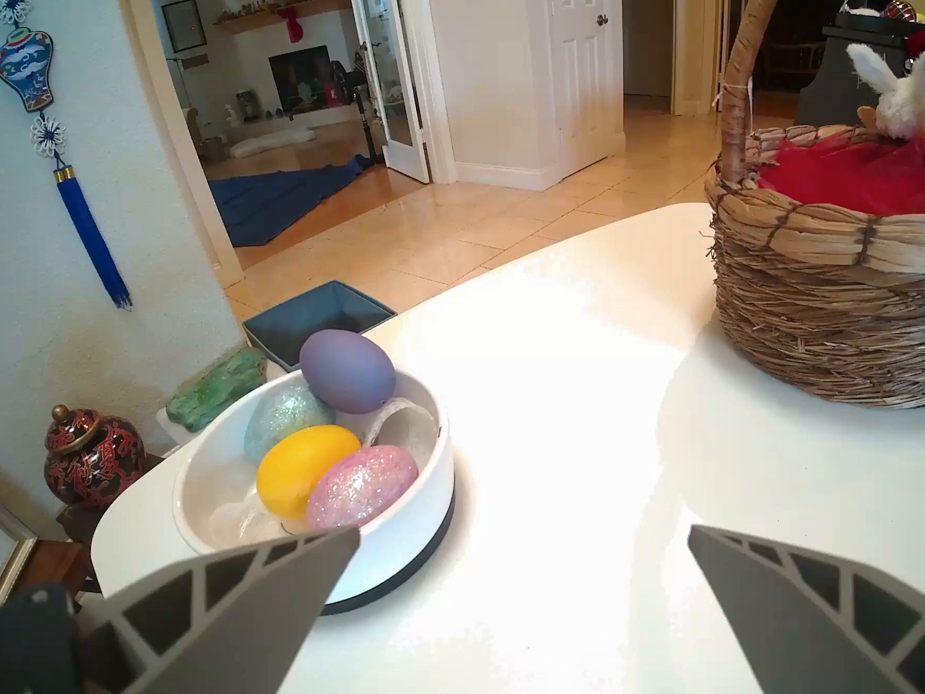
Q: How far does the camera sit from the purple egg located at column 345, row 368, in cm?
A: 25.1cm
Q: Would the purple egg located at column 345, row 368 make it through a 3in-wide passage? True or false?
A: true
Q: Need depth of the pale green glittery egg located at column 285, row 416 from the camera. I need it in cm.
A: 25.9cm
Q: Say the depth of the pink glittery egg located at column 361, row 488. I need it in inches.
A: 8.5in
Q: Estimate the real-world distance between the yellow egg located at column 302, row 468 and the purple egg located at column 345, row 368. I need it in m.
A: 0.053m
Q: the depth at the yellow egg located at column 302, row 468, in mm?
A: 232mm
